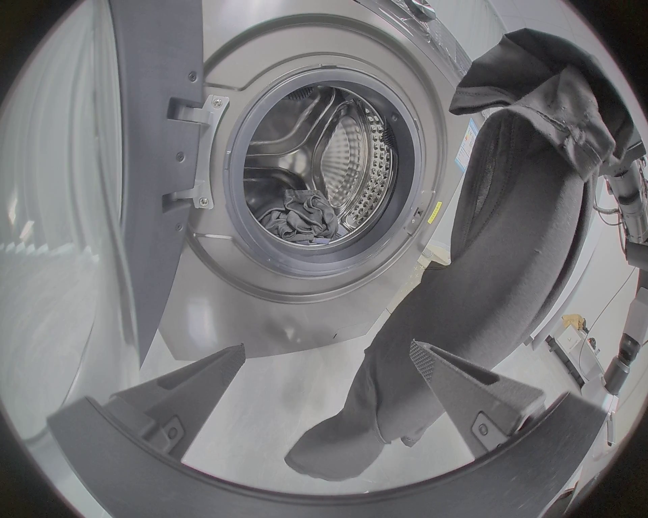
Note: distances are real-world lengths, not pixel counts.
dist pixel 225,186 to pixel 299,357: 481 millimeters
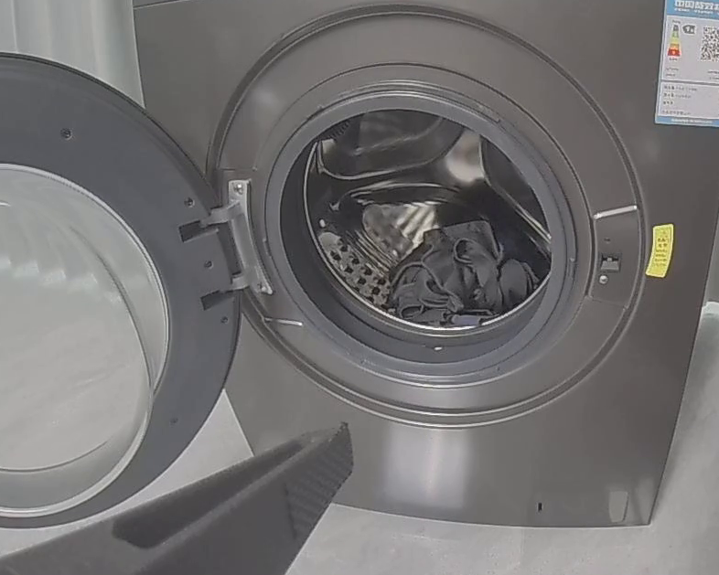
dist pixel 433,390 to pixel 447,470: 144 millimeters
